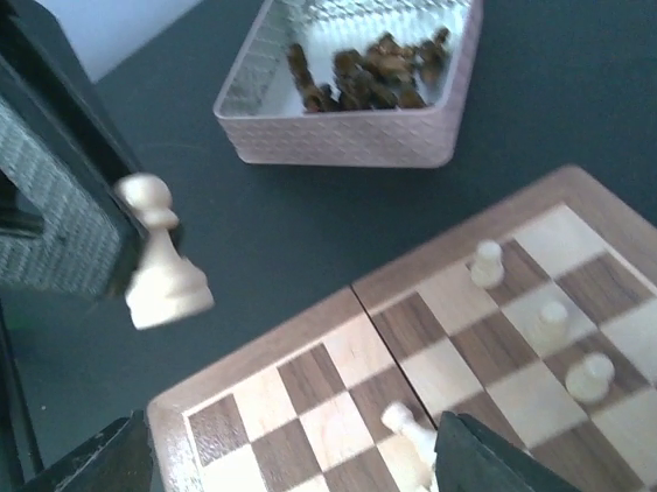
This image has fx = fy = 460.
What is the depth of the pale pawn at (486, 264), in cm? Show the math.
Actual size: about 1.4 cm
Edges: (472, 264), (502, 264)
Size in the image = 502 - 472 = 30 px
Distance = focal length * actual size / size in the image = 460 * 1.4 / 30 = 21.5 cm
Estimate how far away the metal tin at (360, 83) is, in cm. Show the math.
Actual size: about 18.3 cm
Edges: (224, 83), (468, 83)
Size in the image = 468 - 224 = 244 px
Distance = focal length * actual size / size in the image = 460 * 18.3 / 244 = 34.5 cm
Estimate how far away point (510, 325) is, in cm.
22.5
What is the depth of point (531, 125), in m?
0.303
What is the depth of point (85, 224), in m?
0.077
